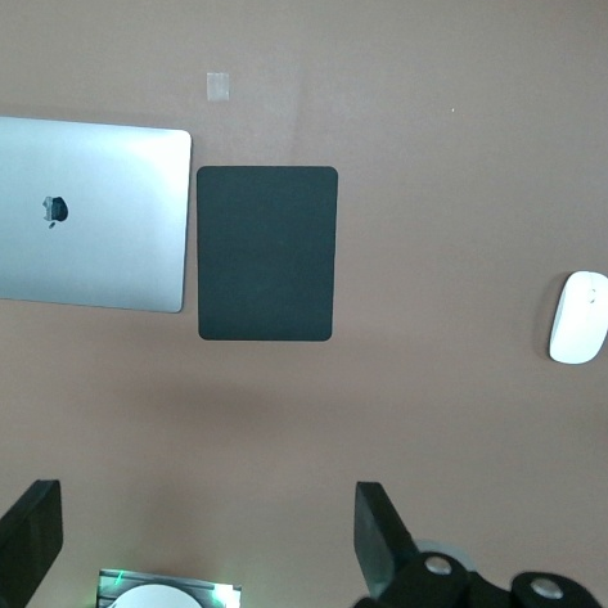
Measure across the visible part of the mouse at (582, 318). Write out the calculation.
Real span ≈ 11.0 cm
Edge pixels: (571, 362), (594, 272)
Span in pixels = √((594 - 571)² + (362 - 272)²) = 93 px
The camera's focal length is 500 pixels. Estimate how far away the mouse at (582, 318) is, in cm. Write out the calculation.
Distance = focal length · real span / span in pixels = 500 · 11.0 / 93 = 59.1 cm
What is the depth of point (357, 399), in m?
0.627
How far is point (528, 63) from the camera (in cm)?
54.4
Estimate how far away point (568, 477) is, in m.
0.642
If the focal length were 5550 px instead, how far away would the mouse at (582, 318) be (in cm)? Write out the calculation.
Distance = focal length · real span / span in pixels = 5550 · 11.0 / 93 = 656.5 cm
